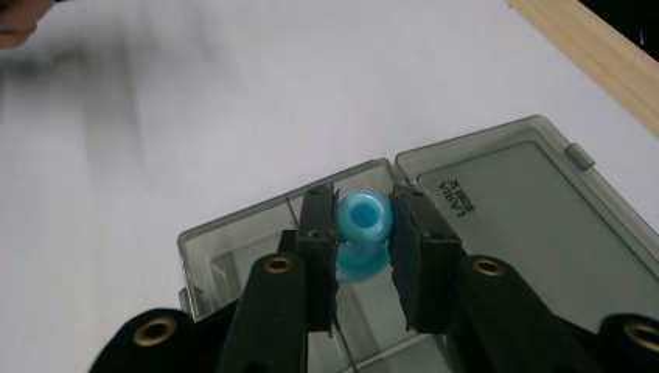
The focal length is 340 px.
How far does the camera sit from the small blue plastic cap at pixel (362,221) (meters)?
0.098
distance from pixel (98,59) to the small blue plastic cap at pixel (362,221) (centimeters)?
35.1
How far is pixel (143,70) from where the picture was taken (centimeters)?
31.5
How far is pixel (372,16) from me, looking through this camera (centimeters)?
33.9
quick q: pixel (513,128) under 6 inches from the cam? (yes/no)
No.
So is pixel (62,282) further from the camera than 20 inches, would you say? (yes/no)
No.
